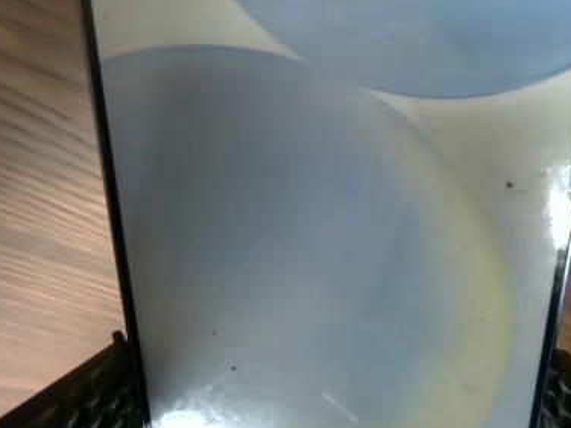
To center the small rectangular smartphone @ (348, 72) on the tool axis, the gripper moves 0.001 m to the right and 0.057 m up.
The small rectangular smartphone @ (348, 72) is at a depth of 0.071 m.
